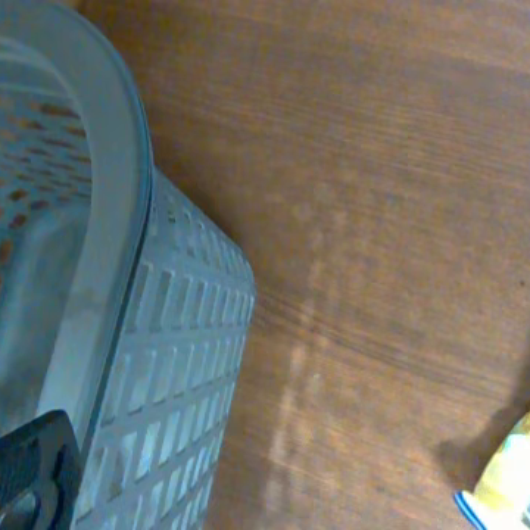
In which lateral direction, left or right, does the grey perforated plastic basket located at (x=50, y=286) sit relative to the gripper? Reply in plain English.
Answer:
My answer: left.
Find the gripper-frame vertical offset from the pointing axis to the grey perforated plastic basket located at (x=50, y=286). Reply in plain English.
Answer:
It's 13.6 cm down.
